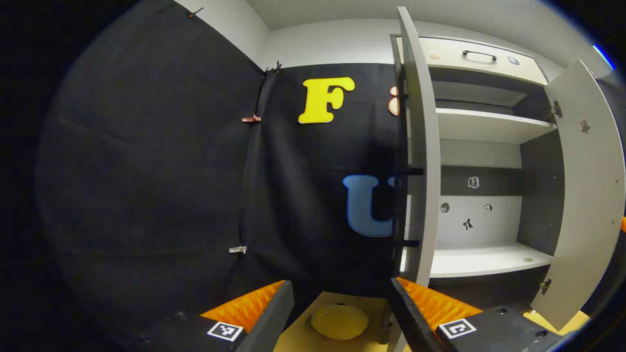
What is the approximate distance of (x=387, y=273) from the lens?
90.7cm

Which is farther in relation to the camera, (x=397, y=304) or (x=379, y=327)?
(x=379, y=327)

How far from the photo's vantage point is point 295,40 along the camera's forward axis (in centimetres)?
131.6

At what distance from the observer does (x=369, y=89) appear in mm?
1007

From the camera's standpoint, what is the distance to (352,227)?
96.7 cm

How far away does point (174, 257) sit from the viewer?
0.54 meters

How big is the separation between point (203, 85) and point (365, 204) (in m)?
0.95

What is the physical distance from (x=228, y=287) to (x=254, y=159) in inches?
28.42

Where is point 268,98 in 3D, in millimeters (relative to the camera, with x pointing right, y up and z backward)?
(-258, 494, -1064)

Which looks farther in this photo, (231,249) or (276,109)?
(276,109)

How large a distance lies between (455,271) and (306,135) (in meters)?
0.91

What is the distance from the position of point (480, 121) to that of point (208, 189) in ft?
3.18

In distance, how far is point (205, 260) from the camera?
68.2cm

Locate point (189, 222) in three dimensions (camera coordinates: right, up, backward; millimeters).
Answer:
(-460, -184, -642)

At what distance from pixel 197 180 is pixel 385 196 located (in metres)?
0.83

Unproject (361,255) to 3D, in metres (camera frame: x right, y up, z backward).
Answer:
(0.237, -0.459, -0.948)

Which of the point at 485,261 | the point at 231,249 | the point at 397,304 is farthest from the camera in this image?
the point at 231,249

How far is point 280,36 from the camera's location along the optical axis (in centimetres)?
140.7

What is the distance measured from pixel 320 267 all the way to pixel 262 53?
5.887 feet

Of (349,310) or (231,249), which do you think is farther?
(231,249)

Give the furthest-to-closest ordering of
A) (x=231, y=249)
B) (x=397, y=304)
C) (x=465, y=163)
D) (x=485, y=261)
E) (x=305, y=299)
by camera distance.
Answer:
1. (x=305, y=299)
2. (x=231, y=249)
3. (x=465, y=163)
4. (x=485, y=261)
5. (x=397, y=304)

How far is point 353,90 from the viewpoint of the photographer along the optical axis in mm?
1022

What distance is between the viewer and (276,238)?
40.08 inches
